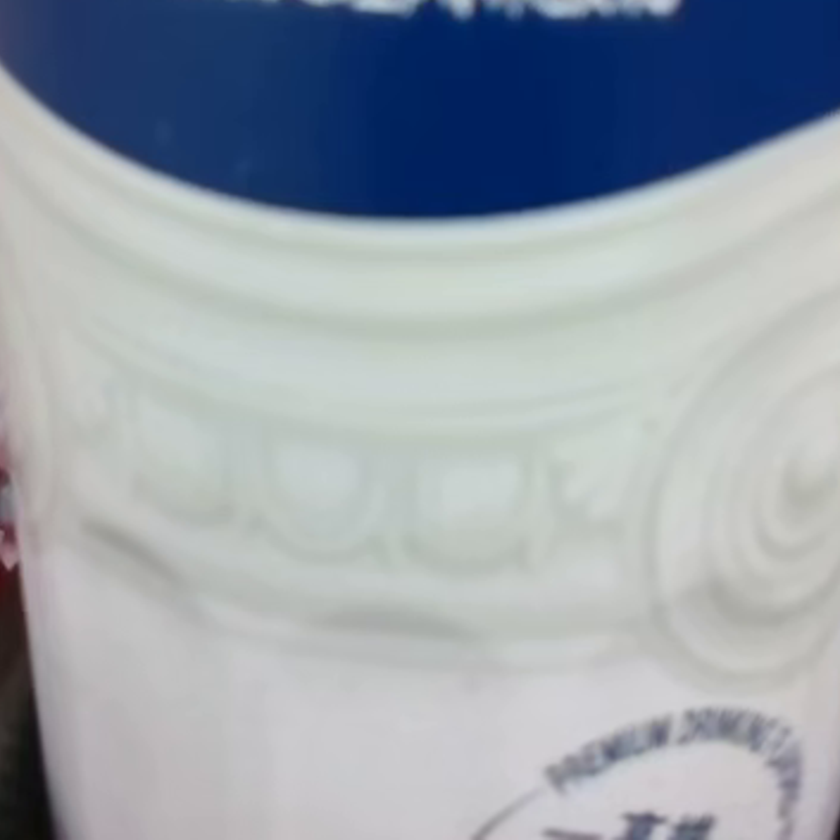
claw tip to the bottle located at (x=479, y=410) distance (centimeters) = 5.9
